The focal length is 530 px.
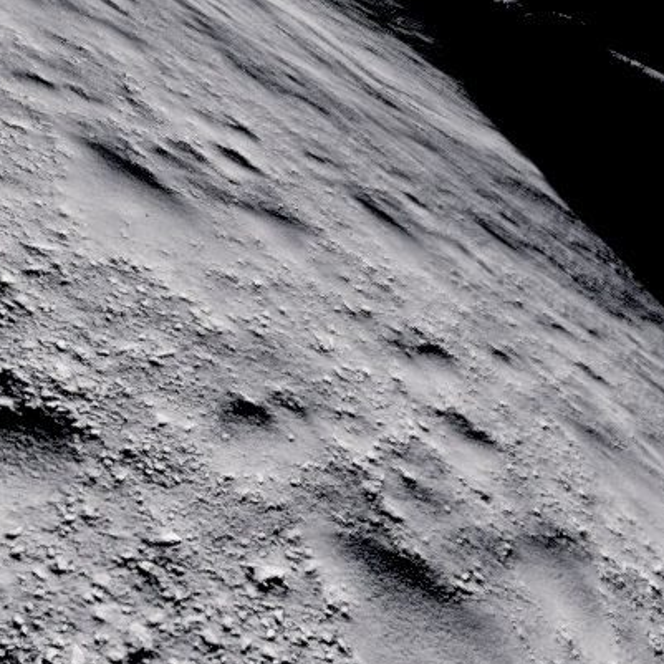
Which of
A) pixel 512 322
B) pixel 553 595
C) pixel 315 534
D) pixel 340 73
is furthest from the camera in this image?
pixel 340 73

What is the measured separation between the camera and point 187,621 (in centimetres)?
231

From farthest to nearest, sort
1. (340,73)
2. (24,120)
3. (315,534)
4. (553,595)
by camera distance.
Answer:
(340,73) > (24,120) > (553,595) > (315,534)

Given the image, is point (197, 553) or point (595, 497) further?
point (595, 497)

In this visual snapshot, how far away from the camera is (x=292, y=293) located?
4.90 metres

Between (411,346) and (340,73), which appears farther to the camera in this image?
(340,73)

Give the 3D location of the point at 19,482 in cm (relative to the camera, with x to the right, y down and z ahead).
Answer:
(-143, 69, 230)

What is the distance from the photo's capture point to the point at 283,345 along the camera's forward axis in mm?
4238

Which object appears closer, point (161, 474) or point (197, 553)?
point (197, 553)

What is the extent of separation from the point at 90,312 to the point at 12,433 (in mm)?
1047

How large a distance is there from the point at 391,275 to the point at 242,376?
132 inches

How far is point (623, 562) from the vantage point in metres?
4.82

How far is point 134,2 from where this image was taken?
8.97m

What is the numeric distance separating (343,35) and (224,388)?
1936 cm

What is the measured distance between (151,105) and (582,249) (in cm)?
1238

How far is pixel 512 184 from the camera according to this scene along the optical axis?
16139mm

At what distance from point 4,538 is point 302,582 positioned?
1.47 m

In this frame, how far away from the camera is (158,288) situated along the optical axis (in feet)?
12.6

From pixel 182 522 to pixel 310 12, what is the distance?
21.0 metres

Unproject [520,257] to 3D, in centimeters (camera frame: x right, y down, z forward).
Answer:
(378, -149, 1109)

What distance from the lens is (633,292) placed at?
47.0 feet

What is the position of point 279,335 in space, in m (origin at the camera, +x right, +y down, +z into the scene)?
(-0.44, 0.03, 4.30)

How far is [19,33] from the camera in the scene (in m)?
5.55
